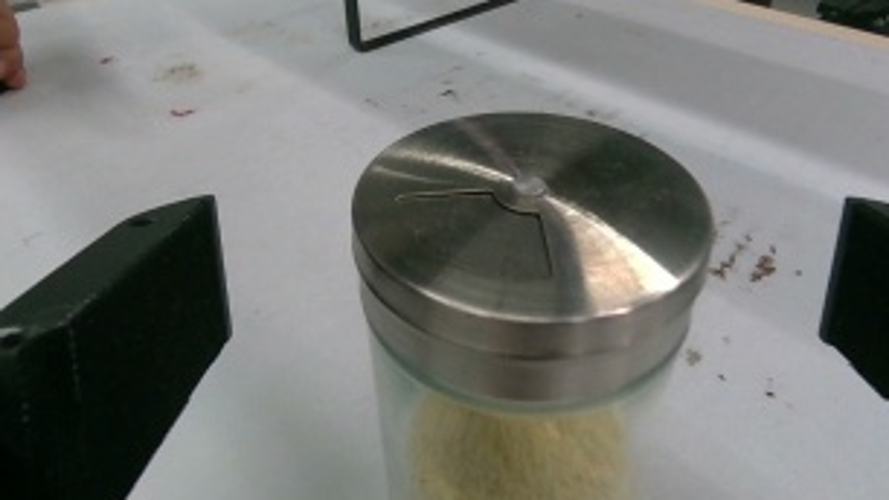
What would you say the width of the steel lid at x=536, y=219 is? Give it in centimetres. Reply in plain English.
Answer: 4.4 centimetres
How far does the steel lid at x=536, y=219 lie from the point of view of this shot? Give it in centimetres. Reply in plain English.
Answer: 8.3 centimetres from the camera.
